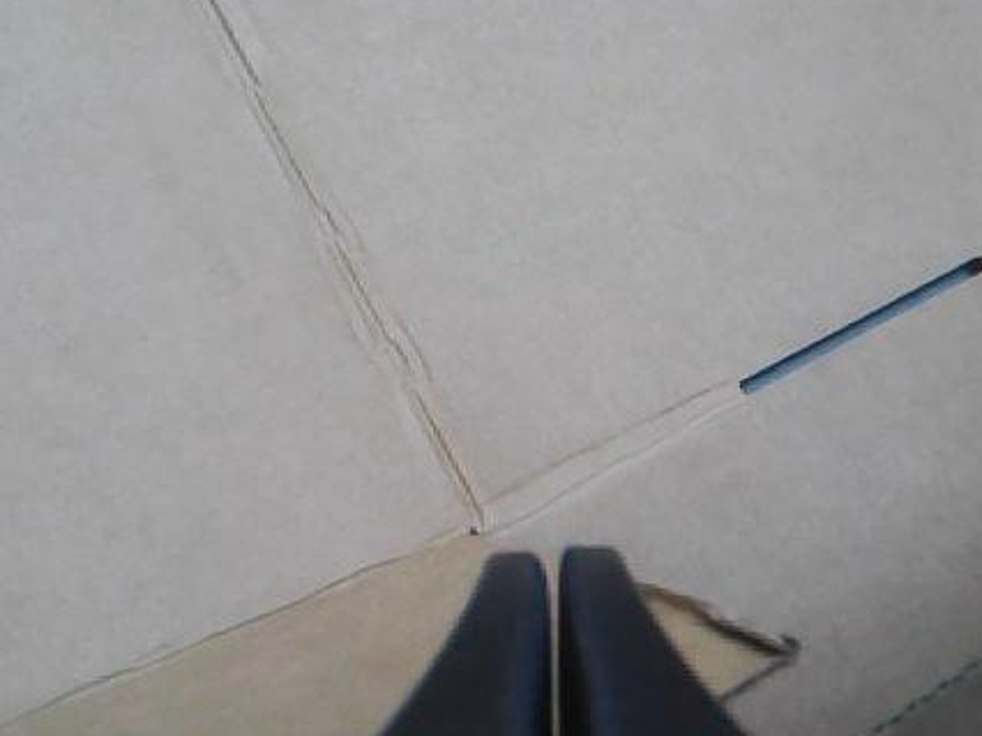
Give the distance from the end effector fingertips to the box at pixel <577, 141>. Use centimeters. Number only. 15.0
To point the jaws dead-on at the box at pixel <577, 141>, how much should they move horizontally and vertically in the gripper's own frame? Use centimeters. right by 0.7, up by 2.3
